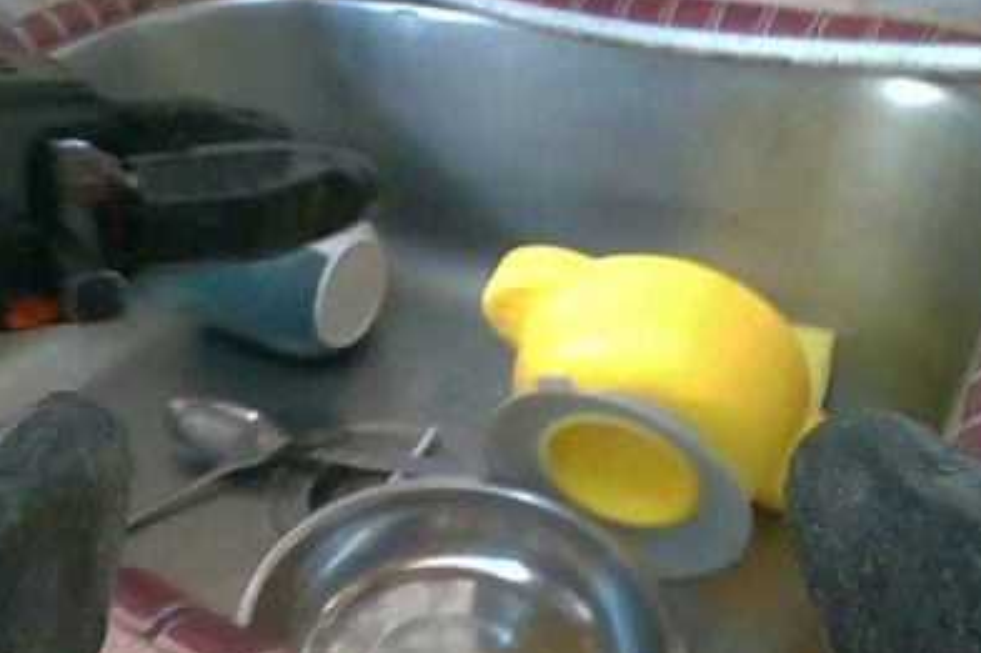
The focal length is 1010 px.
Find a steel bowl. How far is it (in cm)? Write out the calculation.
Location: (466, 619)
Opposite edges: (270, 551), (677, 647)
Size in the image = √((677 - 270)² + (647 - 551)²) = 418 px
True size ≈ 13.7 cm
Depth = focal length × true size / size in the image = 1010 × 13.7 / 418 = 33.1 cm
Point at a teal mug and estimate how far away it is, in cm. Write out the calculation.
Location: (291, 296)
Opposite edges: (204, 327), (386, 279)
Size in the image = √((386 - 204)² + (327 - 279)²) = 188 px
True size ≈ 9.3 cm
Depth = focal length × true size / size in the image = 1010 × 9.3 / 188 = 50.0 cm
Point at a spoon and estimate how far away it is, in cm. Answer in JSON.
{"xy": [231, 436], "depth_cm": 44.2}
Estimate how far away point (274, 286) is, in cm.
46.0
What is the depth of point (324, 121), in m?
0.511
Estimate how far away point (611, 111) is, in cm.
42.1
